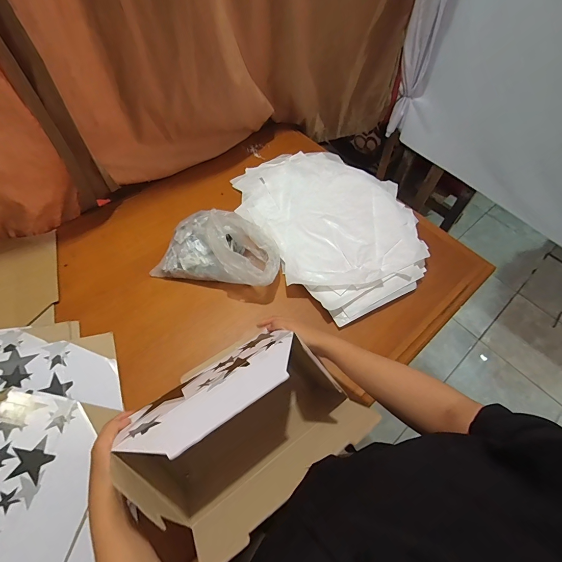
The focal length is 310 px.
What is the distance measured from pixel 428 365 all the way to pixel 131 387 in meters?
1.295

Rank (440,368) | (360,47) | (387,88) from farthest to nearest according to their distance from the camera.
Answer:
(440,368) > (387,88) > (360,47)

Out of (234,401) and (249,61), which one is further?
(249,61)

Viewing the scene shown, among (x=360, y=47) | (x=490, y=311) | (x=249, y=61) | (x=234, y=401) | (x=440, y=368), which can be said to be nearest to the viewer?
(x=234, y=401)

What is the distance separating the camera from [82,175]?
0.713 m

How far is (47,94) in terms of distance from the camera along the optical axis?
21.36 inches

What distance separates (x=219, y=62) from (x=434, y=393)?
2.436ft

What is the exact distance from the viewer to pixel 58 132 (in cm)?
60.3

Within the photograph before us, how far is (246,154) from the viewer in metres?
0.951

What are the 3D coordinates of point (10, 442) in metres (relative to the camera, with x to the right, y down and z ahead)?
(-0.411, 0.246, 0.477)

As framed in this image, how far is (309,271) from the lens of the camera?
0.693 m

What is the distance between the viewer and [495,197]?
1023mm

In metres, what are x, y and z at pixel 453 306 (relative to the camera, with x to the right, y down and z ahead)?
(0.391, 0.057, 0.713)

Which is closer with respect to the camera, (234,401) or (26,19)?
(234,401)

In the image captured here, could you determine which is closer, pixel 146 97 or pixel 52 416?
pixel 52 416

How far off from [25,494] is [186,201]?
65.3cm

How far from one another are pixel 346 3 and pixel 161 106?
55.1 cm

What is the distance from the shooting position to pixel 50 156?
0.652 metres

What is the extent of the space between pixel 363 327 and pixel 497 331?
1256 mm

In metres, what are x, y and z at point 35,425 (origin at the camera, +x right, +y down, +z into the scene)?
(-0.391, 0.230, 0.499)

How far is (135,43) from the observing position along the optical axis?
604 mm

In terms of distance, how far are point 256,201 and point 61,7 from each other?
1.586 feet

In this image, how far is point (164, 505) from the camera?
390 mm
